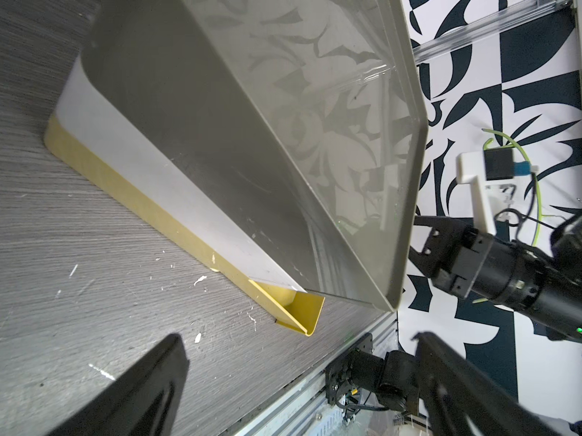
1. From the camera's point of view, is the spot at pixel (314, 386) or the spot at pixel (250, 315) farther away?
the spot at pixel (314, 386)
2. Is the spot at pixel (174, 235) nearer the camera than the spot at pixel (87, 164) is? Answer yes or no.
no
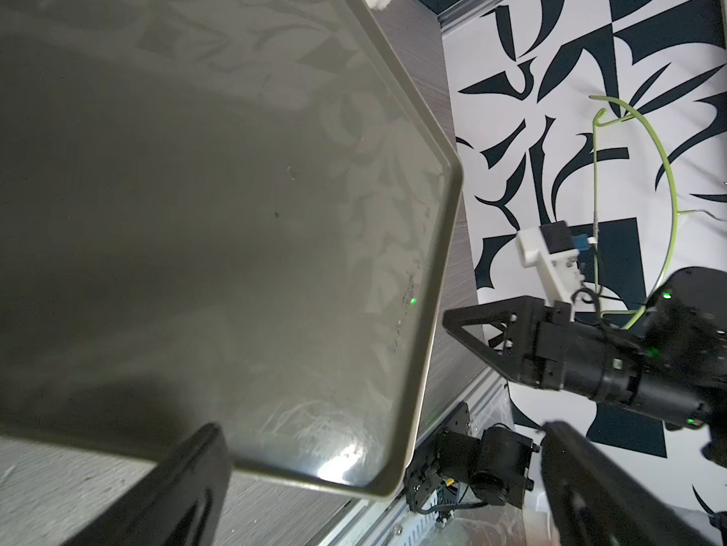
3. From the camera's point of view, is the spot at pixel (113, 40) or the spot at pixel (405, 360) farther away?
the spot at pixel (405, 360)
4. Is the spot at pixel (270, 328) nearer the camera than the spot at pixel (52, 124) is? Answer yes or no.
no
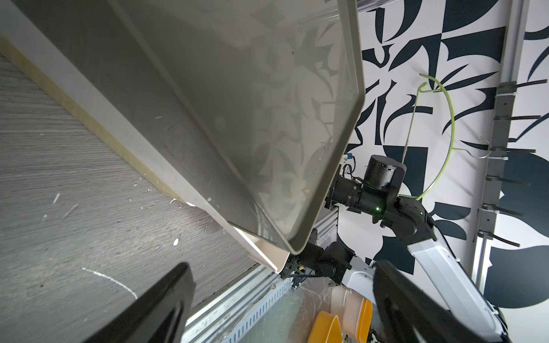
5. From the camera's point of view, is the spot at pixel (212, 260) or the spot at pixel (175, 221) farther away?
the spot at pixel (212, 260)
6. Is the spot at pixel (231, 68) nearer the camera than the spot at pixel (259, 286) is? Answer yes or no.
yes
